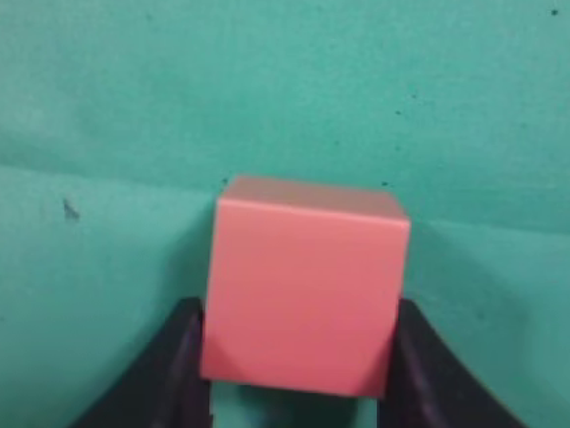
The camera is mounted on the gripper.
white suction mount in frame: no
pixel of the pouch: not in this picture
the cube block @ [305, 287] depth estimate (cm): 11.8
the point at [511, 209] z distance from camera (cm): 14.5
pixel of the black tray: not in the image
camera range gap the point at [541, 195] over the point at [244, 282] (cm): 2.7
